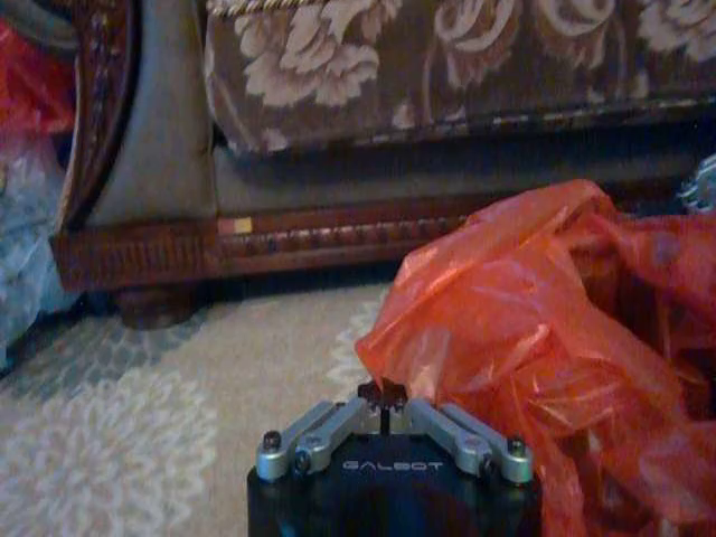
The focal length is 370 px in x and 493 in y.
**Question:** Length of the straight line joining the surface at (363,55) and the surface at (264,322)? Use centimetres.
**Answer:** 40.6 centimetres

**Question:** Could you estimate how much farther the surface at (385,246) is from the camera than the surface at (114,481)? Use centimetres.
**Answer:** 24.7 centimetres

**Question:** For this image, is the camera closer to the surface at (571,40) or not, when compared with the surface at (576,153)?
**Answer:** yes

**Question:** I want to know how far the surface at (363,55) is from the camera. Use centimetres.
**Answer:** 52.2 centimetres

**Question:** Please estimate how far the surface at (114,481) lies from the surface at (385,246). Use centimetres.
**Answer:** 48.8 centimetres

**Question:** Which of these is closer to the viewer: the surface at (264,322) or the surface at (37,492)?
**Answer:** the surface at (37,492)

